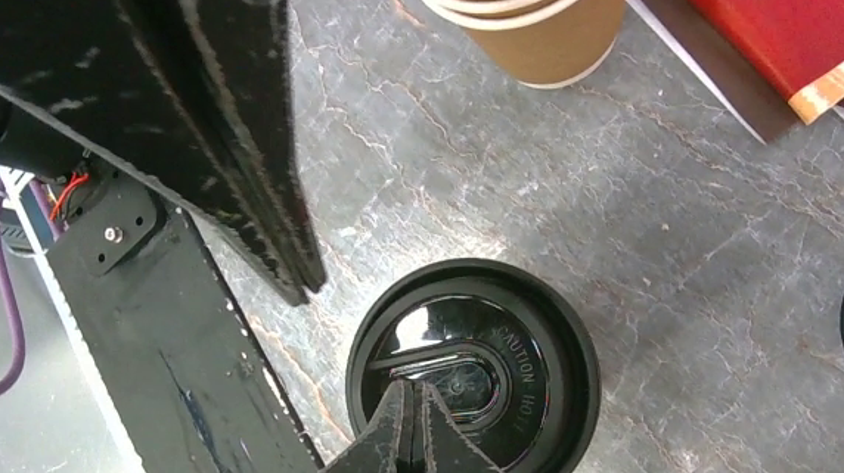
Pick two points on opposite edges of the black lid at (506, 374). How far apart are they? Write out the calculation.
Real span ≈ 8.2 cm
Edges: (361, 325), (598, 405)
Span in the image = √((598 − 361)² + (405 − 325)²) = 250 px
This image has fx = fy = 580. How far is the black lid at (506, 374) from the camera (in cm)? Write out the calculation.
Depth = focal length × real span ÷ span in the image = 580 × 8.2 ÷ 250 = 19.0 cm
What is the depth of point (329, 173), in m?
0.331
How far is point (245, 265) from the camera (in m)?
0.352
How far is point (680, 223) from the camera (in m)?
0.262
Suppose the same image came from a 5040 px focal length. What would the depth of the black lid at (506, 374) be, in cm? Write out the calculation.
Depth = focal length × real span ÷ span in the image = 5040 × 8.2 ÷ 250 = 165.3 cm
